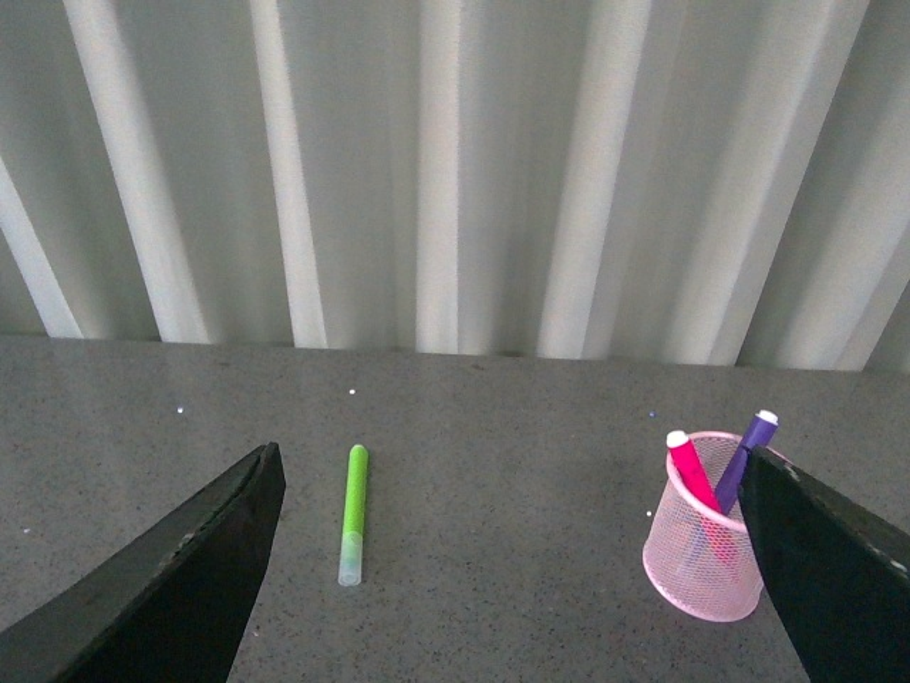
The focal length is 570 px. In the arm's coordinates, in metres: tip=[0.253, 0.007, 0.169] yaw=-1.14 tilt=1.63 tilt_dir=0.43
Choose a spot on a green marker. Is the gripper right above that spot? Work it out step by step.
Green marker: at (351, 532)
Going straight down, the gripper lands: below the picture
Offset right in the picture: about -0.078 m
Offset up in the picture: about 0.238 m
Picture right, in the arm's axes = (cos(yaw), sin(yaw)) = (cos(-1.14), sin(-1.14)) = (0.418, -0.909)
Picture up, in the arm's axes = (-sin(yaw), cos(yaw)) = (0.909, 0.418)
Move = offset right * picture right + offset up * picture up = -0.078 * (0.418, -0.909) + 0.238 * (0.909, 0.418) = (0.184, 0.170) m
New position = tip + move = (0.253, 0.007) + (0.184, 0.170) = (0.437, 0.177) m
Distance to move = sqrt(0.184^2 + 0.170^2) = 0.251 m
Lined up (within 0.02 m)? 0.251 >= 0.02, so no
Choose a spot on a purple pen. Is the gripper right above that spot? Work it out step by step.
Purple pen: at (762, 427)
Going straight down, the gripper lands: below the picture
Offset right in the picture: about 0.195 m
Offset up in the picture: about 0.221 m
Picture right, in the arm's axes = (cos(yaw), sin(yaw)) = (cos(-1.14), sin(-1.14)) = (0.418, -0.909)
Picture up, in the arm's axes = (-sin(yaw), cos(yaw)) = (0.909, 0.418)
Move = offset right * picture right + offset up * picture up = 0.195 * (0.418, -0.909) + 0.221 * (0.909, 0.418) = (0.282, -0.085) m
New position = tip + move = (0.253, 0.007) + (0.282, -0.085) = (0.535, -0.078) m
Distance to move = sqrt(0.282^2 + (-0.085)^2) = 0.295 m
Lined up (within 0.02 m)? 0.295 >= 0.02, so no
